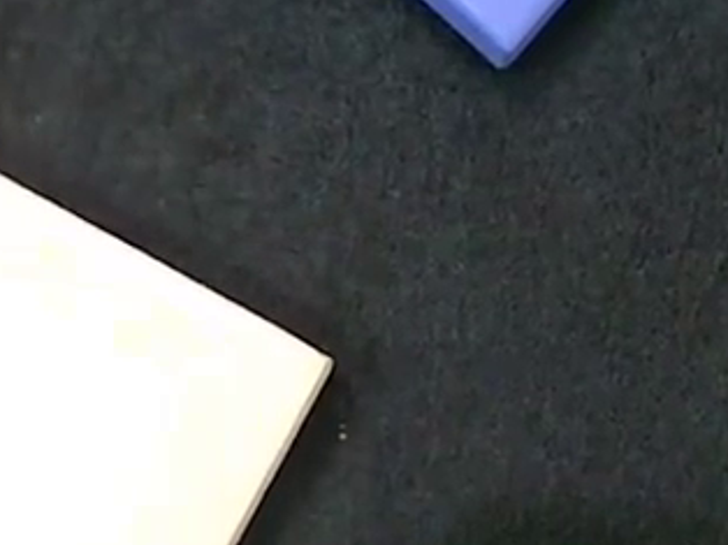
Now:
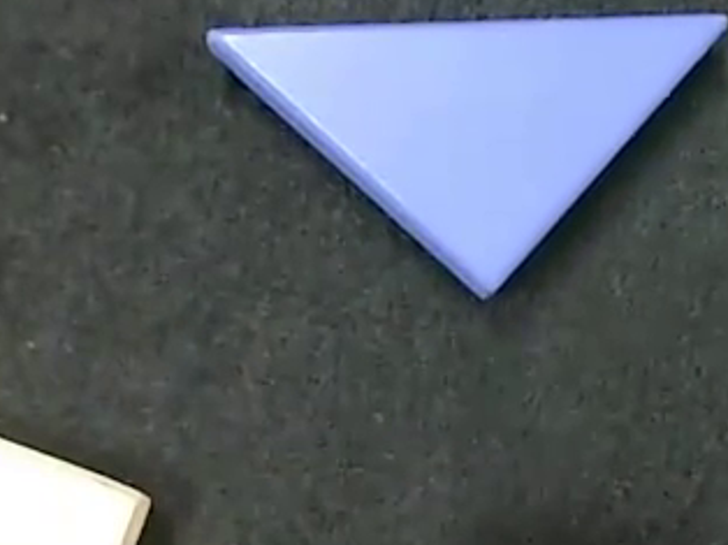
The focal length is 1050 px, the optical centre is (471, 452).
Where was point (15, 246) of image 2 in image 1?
[19, 14]
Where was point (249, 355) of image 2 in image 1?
[260, 131]
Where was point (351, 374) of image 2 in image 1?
[365, 151]
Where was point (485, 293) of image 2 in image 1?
[501, 63]
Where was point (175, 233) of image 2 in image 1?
[182, 1]
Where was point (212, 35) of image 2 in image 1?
out of view
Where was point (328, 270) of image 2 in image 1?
[339, 41]
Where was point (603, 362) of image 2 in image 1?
[623, 139]
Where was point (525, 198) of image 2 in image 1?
out of view
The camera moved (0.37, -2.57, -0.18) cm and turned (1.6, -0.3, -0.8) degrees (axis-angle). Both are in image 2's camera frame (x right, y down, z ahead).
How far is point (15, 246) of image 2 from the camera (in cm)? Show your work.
Match in image 1: (19, 14)
Lens distortion: small
Corrected for the turn = (19, 14) rotated by (-1.6, 0.3, 0.8) degrees = (36, 43)
Parallax in y = 43 - 246 = -203 px
Pixels from centre = 43 - 452 = -409 px
Depth = (focal length * move down - pixels from centre * move ahead) / parallax = (1050 * (-2.57) - (-409) * (-0.18)) / (-203) = (-2698.5 - 73.62) / (-203) = -2772.12 / (-203) = 13.7 cm
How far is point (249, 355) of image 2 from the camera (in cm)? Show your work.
Match in image 1: (260, 131)
Lens distortion: small
Corrected for the turn = (260, 131) rotated by (-1.6, 0.3, 0.8) degrees = (272, 160)
Parallax in y = 160 - 355 = -195 px
Pixels from centre = 160 - 452 = -292 px
Depth = (focal length * move down - pixels from centre * move ahead) / parallax = (1050 * (-2.57) - (-292) * (-0.18)) / (-195) = (-2698.5 - 52.56) / (-195) = -2751.06 / (-195) = 14.1 cm
